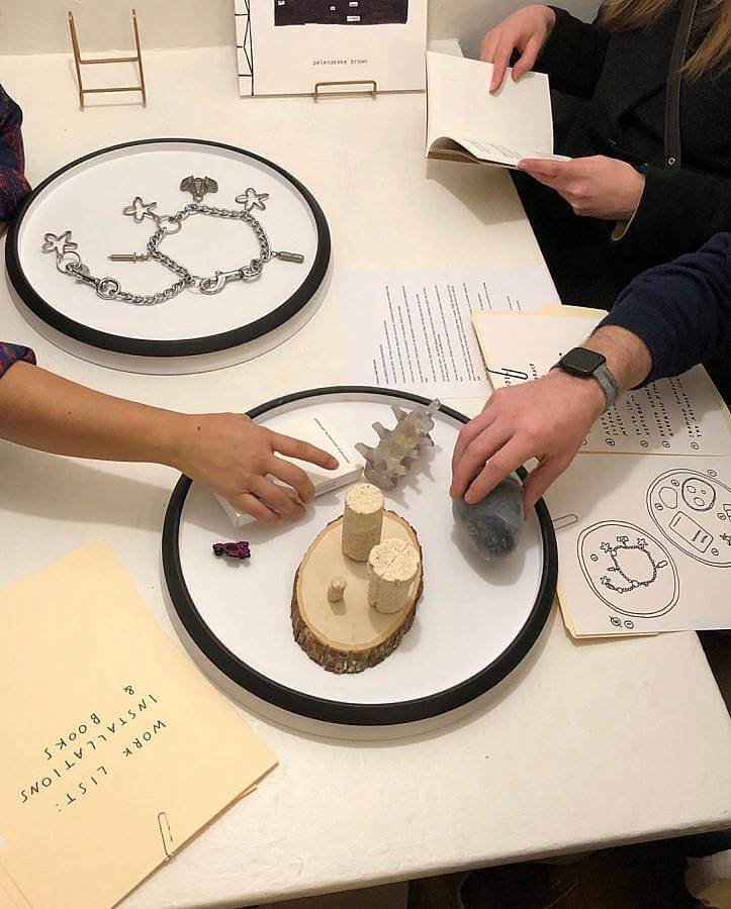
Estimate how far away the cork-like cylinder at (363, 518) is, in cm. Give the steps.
Edge pixels: (367, 483), (357, 562)
True span ≈ 6.6 cm
Apparent span = √((367 − 357)² + (562 − 483)²) = 80 px
Focal length ≈ 790 px
Distance from the camera = focal length × true span / apparent span = 790 × 6.6 / 80 = 65.2 cm
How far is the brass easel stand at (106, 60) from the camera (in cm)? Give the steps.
Edge pixels: (132, 8), (132, 95)
True span ≈ 12.7 cm
Apparent span = 95 − 8 = 87 px
Distance from the camera = focal length × true span / apparent span = 790 × 12.7 / 87 = 115.3 cm
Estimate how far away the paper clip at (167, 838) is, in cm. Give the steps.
Edge pixels: (160, 812), (171, 857)
True span ≈ 3.4 cm
Apparent span = √((171 − 160)² + (857 − 812)²) = 46 px
Distance from the camera = focal length × true span / apparent span = 790 × 3.4 / 46 = 58.4 cm
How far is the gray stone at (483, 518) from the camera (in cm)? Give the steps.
Edge pixels: (505, 479), (505, 557)
True span ≈ 7.0 cm
Apparent span = 557 − 479 = 78 px
Distance from the camera = focal length × true span / apparent span = 790 × 7.0 / 78 = 70.9 cm
